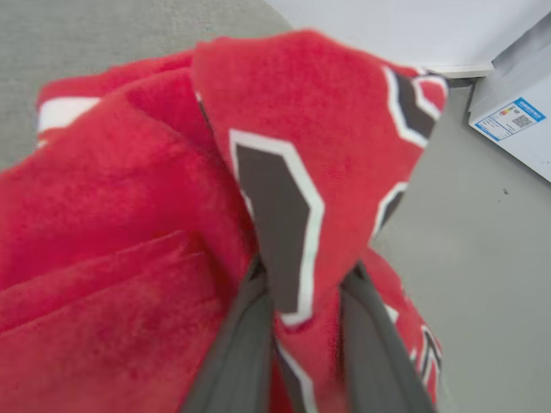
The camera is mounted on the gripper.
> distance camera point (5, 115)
~14.3 cm.
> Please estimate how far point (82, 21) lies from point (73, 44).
~1.9 cm.
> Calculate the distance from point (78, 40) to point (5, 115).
~5.5 cm.
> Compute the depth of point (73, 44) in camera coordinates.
~16.9 cm.
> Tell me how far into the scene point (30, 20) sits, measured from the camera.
~16.8 cm.
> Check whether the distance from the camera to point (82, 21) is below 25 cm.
Yes.
